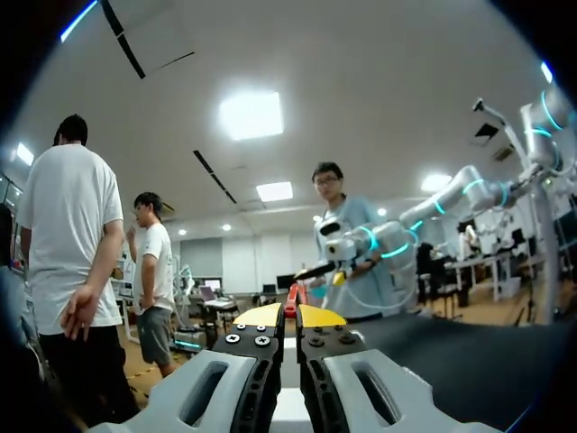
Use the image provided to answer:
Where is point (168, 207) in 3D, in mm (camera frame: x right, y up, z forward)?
(-2599, 322, 3384)

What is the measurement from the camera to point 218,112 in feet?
5.387

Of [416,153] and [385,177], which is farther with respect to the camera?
[385,177]

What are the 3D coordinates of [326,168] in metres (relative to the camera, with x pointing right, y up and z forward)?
(0.189, 0.300, 1.018)

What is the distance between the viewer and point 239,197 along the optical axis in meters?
3.497

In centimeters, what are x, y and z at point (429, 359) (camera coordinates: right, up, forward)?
(30.3, -30.3, 25.5)

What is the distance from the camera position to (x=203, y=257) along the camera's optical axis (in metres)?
5.307

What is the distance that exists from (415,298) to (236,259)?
14.904 ft

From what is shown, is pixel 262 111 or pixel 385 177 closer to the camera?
pixel 262 111

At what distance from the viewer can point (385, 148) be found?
7.986ft

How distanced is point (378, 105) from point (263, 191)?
7.784 feet

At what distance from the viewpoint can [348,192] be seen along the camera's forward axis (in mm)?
3759

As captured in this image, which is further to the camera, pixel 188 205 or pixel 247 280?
pixel 247 280

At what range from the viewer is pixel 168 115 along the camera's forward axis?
1465 millimetres

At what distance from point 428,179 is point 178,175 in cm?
477.9

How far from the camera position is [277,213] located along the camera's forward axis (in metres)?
4.210

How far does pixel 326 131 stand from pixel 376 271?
1.837 metres

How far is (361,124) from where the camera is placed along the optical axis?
201.3 centimetres

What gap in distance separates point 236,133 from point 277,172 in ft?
3.581

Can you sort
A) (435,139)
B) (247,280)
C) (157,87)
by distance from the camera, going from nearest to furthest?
(157,87) < (435,139) < (247,280)

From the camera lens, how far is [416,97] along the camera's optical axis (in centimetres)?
146.8

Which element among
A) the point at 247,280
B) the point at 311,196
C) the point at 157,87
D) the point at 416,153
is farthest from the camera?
the point at 247,280

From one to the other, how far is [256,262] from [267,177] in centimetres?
291.1
